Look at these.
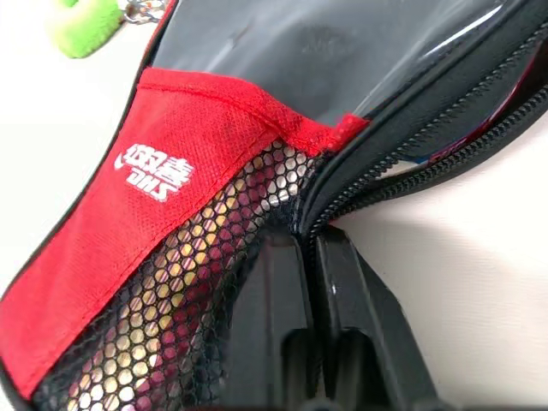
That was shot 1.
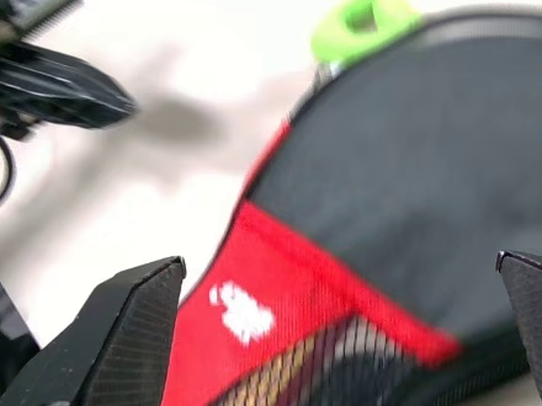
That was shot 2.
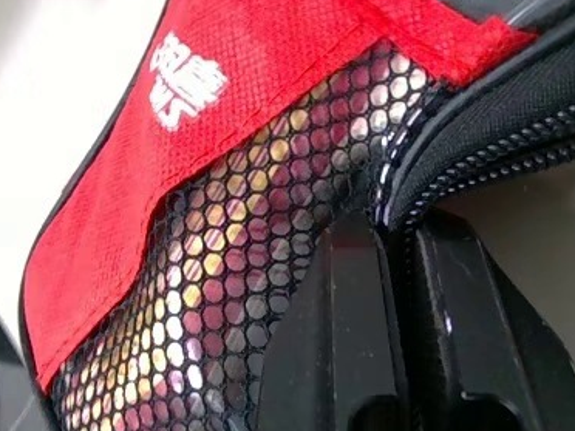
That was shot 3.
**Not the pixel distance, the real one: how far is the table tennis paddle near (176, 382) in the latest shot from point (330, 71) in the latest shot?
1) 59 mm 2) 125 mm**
1) 59 mm

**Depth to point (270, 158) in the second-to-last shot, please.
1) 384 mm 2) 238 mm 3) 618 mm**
2) 238 mm

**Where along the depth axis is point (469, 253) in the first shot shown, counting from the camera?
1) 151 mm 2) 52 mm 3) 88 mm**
3) 88 mm

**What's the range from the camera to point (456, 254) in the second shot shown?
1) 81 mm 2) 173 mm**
2) 173 mm

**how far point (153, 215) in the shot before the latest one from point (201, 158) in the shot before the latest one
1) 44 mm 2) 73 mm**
1) 44 mm

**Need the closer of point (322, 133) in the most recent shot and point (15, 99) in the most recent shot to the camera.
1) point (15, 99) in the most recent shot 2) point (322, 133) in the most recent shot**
2) point (322, 133) in the most recent shot

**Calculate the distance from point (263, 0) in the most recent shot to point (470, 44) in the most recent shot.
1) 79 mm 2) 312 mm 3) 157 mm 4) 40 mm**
4) 40 mm

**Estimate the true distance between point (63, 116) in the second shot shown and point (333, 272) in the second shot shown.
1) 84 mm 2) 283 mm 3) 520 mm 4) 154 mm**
4) 154 mm

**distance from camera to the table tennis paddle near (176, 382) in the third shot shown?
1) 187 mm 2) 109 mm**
2) 109 mm

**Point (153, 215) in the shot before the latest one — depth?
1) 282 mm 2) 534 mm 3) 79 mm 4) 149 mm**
1) 282 mm

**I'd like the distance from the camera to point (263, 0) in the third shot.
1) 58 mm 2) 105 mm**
2) 105 mm

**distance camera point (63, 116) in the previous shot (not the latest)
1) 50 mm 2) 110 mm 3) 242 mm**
3) 242 mm

